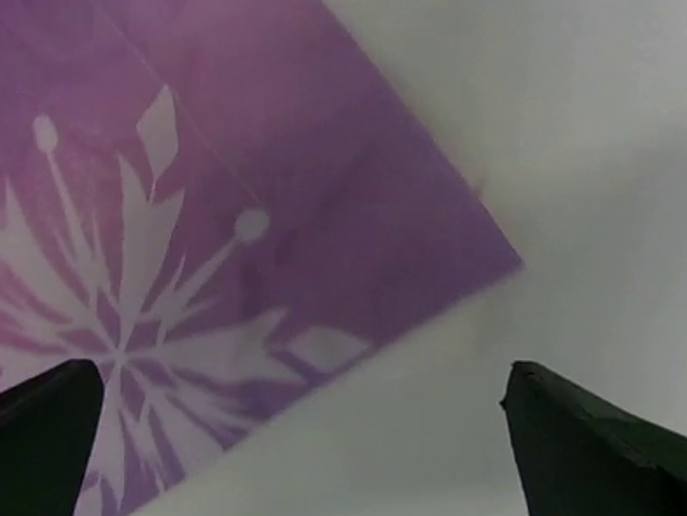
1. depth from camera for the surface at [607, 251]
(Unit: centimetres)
16.5 cm
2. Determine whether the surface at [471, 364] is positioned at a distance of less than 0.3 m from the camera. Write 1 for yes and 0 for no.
1
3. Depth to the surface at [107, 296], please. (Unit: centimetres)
23.6 cm
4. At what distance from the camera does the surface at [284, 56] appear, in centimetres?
17.8 cm
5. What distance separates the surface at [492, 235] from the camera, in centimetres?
17.4 cm
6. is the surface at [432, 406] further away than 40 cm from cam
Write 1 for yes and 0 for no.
0
